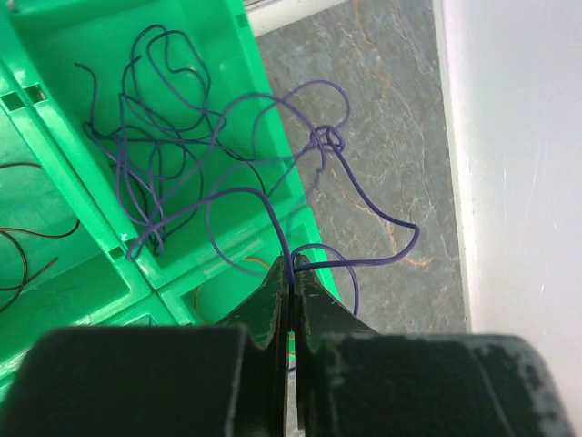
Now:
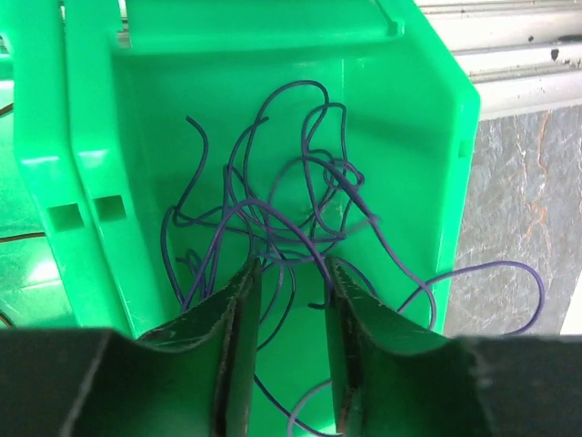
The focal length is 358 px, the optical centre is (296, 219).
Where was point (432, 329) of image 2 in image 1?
on the gripper
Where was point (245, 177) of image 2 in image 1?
[140, 100]
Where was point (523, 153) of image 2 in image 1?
[349, 35]
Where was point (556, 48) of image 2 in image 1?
out of view
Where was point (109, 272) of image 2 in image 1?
[50, 134]
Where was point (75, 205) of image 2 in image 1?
[15, 93]
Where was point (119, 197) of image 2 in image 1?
[39, 86]
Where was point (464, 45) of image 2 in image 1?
out of view
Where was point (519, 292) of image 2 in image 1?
[399, 148]
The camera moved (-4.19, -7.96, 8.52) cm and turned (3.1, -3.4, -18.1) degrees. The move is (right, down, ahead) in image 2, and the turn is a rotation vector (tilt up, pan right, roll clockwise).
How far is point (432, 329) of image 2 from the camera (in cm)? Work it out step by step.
Match in image 1: it moves with the camera, so can't triangulate
Estimated depth ≈ 7.6 cm
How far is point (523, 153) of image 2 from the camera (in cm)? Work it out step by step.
Match in image 1: (349, 35)
Lens distortion: small
Corrected for the turn = (349, 35) rotated by (-3.1, 3.4, 18.1) degrees = (420, 84)
Disparity in x = 420 - 523 = -103 px
Pixels from centre = 420 - 296 = 124 px
Depth = (focal length · move right - pixels from centre · move ahead) / disparity = (358 · (-4.19) - 124 · 8.52) / (-103) = (-1500.02 - 1056.48) / (-103) = -2556.5 / (-103) = 24.8 cm
